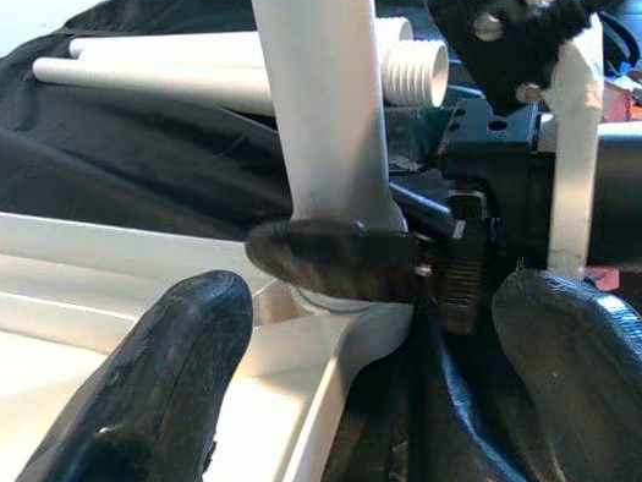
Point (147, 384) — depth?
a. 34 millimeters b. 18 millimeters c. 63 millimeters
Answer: c.
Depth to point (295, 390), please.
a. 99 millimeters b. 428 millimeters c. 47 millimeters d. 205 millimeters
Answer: d.
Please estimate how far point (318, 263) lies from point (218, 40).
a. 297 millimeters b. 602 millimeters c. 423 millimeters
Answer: a.
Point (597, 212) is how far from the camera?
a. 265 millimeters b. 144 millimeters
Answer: b.
